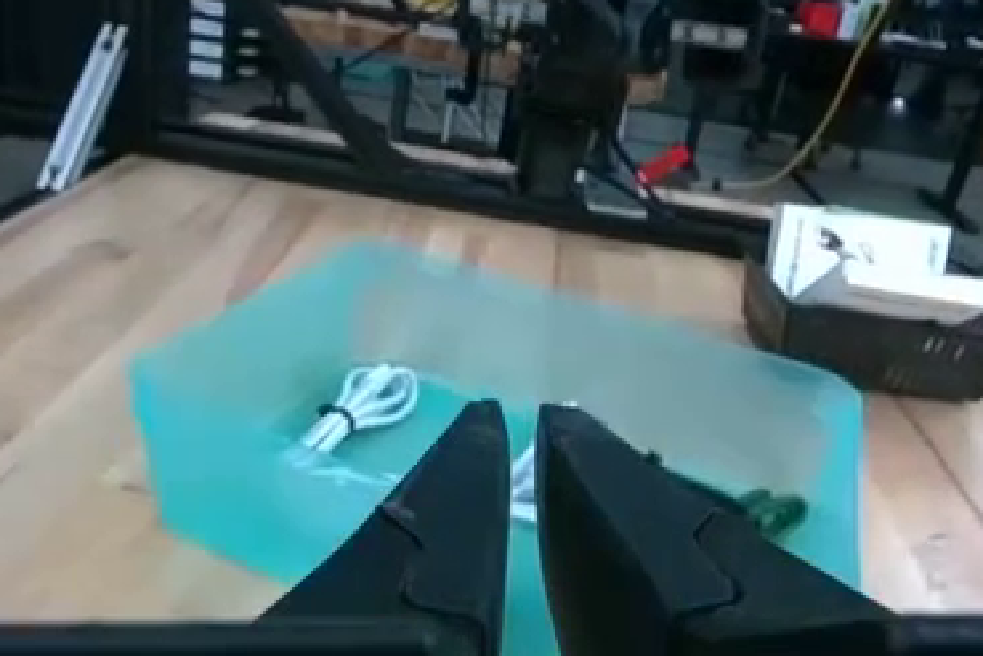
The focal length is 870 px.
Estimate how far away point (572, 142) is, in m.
0.71
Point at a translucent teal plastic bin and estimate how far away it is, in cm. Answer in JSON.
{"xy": [745, 415], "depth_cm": 40.6}
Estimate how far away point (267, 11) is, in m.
0.69
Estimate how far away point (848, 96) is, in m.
4.12
